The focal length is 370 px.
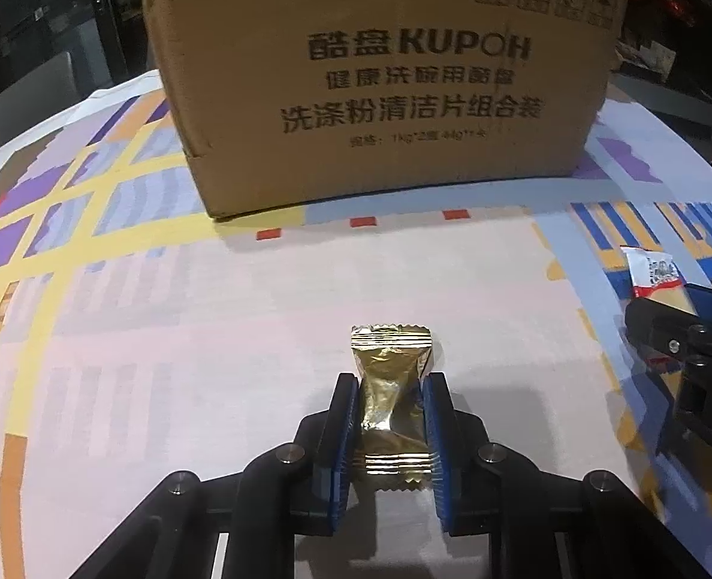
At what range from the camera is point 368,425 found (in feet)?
0.364

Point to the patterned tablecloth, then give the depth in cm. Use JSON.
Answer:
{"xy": [215, 333], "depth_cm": 15.2}

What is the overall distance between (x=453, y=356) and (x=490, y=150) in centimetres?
11.8

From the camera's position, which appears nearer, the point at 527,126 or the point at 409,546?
the point at 409,546

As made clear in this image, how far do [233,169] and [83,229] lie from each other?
144 millimetres

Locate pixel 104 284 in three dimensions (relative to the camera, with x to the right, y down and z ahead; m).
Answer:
(-0.145, -0.003, 0.176)

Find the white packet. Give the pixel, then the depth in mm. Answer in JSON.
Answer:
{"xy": [649, 273], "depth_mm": 130}

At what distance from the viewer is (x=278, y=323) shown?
0.153 metres

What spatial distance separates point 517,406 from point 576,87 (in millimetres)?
166

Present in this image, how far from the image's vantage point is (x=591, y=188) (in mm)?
201

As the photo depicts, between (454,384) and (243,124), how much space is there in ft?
0.470

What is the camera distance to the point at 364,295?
15.9 centimetres

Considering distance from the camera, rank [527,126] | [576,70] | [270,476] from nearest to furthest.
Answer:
[270,476]
[576,70]
[527,126]

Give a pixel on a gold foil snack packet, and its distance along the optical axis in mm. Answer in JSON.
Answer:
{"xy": [392, 393], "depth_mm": 115}

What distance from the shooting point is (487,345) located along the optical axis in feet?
0.459

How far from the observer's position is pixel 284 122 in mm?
155

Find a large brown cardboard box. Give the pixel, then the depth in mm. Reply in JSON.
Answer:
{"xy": [383, 81], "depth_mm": 145}

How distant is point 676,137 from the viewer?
26.1 centimetres

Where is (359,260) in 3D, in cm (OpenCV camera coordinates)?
(0.1, -1.4, 17.2)

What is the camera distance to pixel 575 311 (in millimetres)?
145
